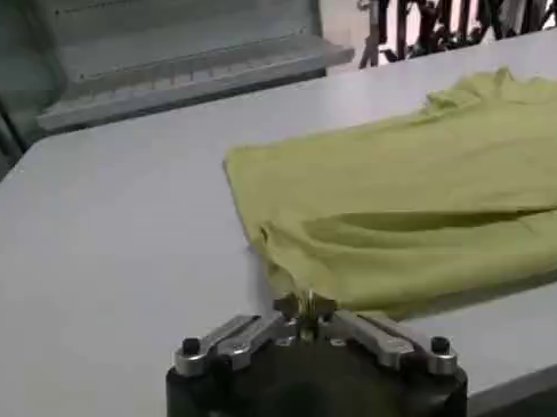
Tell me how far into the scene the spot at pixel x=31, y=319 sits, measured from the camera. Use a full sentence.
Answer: The spot at pixel x=31, y=319 appears at a camera distance of 27.1 centimetres.
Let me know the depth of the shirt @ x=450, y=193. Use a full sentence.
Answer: From where the picture was taken, the shirt @ x=450, y=193 is about 32.0 centimetres away.
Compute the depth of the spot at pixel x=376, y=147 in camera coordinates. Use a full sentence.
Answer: By my estimate, the spot at pixel x=376, y=147 is 42.0 centimetres from the camera.
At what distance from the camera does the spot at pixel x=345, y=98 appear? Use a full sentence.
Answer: The spot at pixel x=345, y=98 sits 57.2 centimetres from the camera.
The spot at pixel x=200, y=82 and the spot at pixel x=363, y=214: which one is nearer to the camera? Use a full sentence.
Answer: Of the spot at pixel x=200, y=82 and the spot at pixel x=363, y=214, nearest the camera position is the spot at pixel x=363, y=214.
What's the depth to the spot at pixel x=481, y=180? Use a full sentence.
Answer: In this image, the depth of the spot at pixel x=481, y=180 is roughly 33.1 centimetres.
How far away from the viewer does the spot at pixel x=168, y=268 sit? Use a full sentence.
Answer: The spot at pixel x=168, y=268 is at a depth of 29.6 centimetres.
